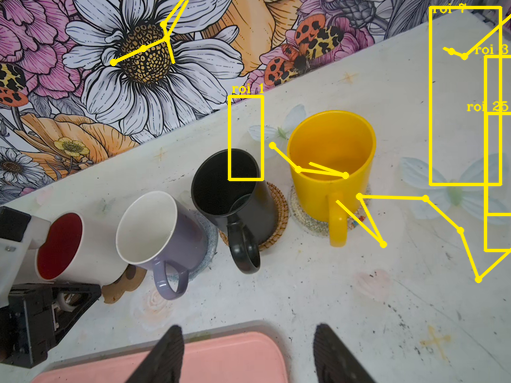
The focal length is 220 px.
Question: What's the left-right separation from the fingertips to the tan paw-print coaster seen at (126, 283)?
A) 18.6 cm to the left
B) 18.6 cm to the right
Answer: A) 18.6 cm to the left

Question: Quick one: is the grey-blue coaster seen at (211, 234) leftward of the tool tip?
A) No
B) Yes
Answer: B) Yes

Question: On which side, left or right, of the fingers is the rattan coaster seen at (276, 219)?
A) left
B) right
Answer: B) right

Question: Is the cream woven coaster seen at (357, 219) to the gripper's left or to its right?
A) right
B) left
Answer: A) right

